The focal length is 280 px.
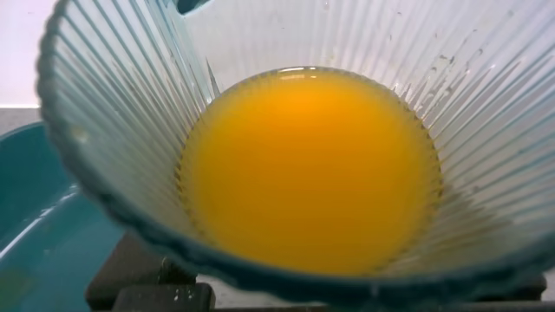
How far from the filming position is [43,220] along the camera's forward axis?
11.67 inches

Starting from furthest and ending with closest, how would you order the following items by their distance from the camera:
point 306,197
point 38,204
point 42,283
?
point 38,204
point 42,283
point 306,197

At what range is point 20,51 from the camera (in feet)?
1.051

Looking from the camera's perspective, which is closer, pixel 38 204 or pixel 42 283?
pixel 42 283

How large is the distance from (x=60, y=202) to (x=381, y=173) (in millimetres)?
333

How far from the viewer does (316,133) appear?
0.147m

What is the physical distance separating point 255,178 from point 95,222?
0.817 feet

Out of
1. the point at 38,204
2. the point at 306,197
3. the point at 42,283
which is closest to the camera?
the point at 306,197

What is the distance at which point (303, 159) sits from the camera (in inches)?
5.45

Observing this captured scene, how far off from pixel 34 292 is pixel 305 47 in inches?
12.80

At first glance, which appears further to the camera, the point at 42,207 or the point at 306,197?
the point at 42,207

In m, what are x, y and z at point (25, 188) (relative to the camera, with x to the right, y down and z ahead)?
(-0.248, 0.034, 0.279)

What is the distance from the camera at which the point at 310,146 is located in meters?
0.142

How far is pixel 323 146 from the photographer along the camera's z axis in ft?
0.466

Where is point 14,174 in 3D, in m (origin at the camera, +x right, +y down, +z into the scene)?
(-0.249, 0.019, 0.268)

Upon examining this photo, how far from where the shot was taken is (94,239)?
28.5cm

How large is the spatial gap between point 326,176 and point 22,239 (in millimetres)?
332

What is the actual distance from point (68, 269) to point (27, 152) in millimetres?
121

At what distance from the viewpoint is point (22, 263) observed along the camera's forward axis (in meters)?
0.276

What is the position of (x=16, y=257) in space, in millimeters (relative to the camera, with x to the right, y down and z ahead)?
(-257, 103, 279)

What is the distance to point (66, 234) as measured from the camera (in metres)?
0.290

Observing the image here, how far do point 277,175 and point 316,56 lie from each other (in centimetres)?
8.4
